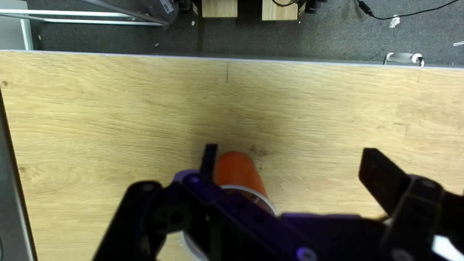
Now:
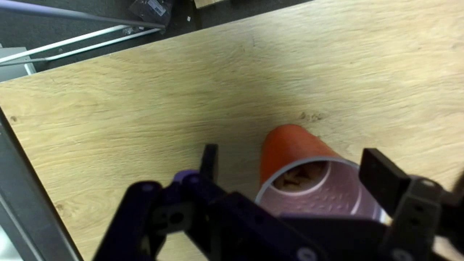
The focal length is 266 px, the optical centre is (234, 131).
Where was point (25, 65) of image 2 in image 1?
[21, 20]
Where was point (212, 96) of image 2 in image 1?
[183, 112]
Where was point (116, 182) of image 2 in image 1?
[80, 161]
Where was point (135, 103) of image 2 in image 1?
[116, 100]
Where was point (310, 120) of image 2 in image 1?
[257, 153]
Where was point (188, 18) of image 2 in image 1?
[193, 22]
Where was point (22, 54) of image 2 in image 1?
[22, 12]
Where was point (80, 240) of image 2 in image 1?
[32, 203]
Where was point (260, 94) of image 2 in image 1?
[222, 121]
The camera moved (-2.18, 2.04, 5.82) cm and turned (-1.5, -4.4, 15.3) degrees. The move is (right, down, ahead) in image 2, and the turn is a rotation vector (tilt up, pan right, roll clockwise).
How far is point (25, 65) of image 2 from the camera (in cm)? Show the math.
In image 1: (21, 20)
Lens distortion: small
Corrected for the turn = (21, 20) rotated by (1.5, 4.4, -15.3) degrees = (30, 73)
Disparity in y = 73 - 65 = 8 px, too small to triangulate
Estimated depth ~ 104.4 cm
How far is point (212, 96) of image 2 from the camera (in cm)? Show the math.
In image 1: (183, 112)
Lens distortion: small
Corrected for the turn = (183, 112) rotated by (1.5, 4.4, -15.3) degrees = (200, 117)
Disparity in y = 117 - 96 = 21 px
Pixels from centre = 117 - 131 = -14 px
Depth = (focal length * move down - pixels from centre * move ahead) / disparity = (266 * 2.04 - (-14) * 5.82) / 21 = (542.64 - (-81.48)) / 21 = 624.12 / 21 = 29.7 cm
